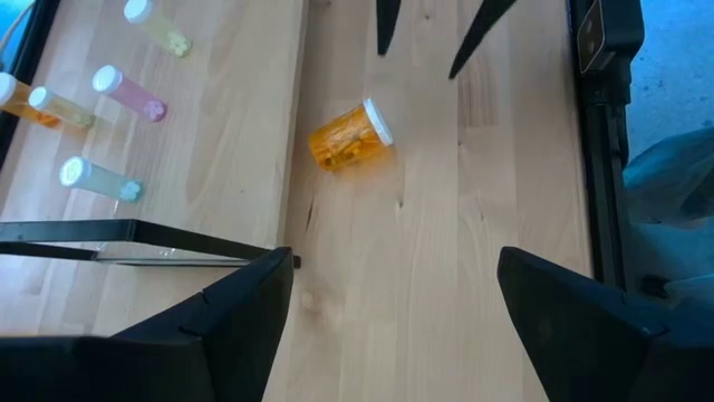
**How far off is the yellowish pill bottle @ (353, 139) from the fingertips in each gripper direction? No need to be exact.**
left: 17mm, then up: 2mm, then forward: 218mm

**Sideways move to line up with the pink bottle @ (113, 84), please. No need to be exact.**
left: 234mm

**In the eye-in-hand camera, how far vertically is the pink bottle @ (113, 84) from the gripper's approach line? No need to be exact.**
up: 47mm

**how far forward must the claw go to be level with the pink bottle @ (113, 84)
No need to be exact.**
approx. 243mm

